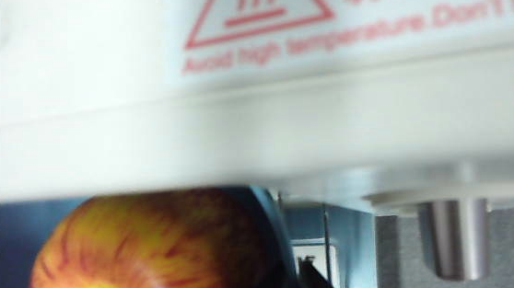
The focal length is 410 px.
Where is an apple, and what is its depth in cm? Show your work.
Pixel: (137, 272)
Endpoints: (31, 282), (263, 264)
Span in the image = √((263 - 31)² + (282 - 264)²) = 233 px
Physical span ≈ 6.6 cm
Distance = focal length × physical span / span in the image = 410 × 6.6 / 233 = 11.6 cm
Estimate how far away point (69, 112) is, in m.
0.07
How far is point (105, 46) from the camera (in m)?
0.06
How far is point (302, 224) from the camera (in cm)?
21.9
